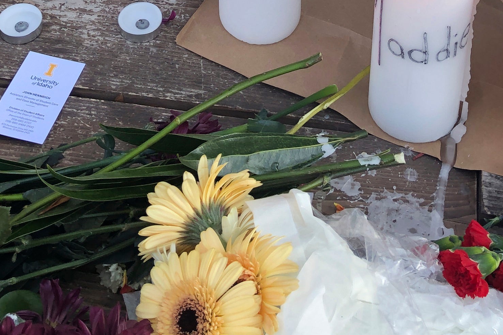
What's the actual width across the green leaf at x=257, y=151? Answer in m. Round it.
0.03 m.
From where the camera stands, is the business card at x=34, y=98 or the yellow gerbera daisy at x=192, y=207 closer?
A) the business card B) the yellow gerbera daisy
B
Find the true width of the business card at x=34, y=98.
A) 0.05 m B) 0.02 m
A
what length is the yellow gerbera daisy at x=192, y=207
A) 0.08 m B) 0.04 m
A
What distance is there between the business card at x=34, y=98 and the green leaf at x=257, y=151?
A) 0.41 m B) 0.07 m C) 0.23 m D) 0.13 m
C
